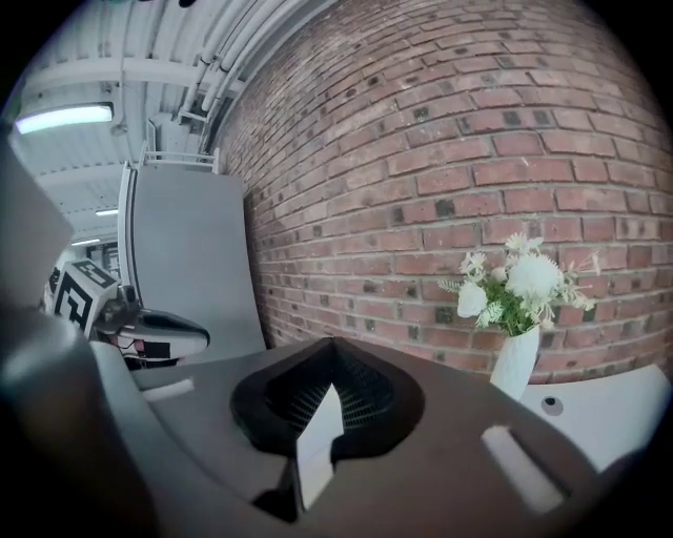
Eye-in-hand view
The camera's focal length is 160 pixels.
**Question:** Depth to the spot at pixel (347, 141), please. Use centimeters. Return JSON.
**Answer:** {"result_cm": 39}

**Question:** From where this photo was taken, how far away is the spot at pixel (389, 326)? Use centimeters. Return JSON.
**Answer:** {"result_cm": 40}

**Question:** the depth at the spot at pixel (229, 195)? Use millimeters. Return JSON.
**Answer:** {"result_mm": 641}

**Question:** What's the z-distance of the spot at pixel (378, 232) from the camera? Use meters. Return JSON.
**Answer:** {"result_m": 0.39}

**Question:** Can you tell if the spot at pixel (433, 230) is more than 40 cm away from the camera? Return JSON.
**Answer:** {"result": false}

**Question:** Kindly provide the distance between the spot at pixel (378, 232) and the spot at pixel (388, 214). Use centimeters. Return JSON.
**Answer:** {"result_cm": 5}

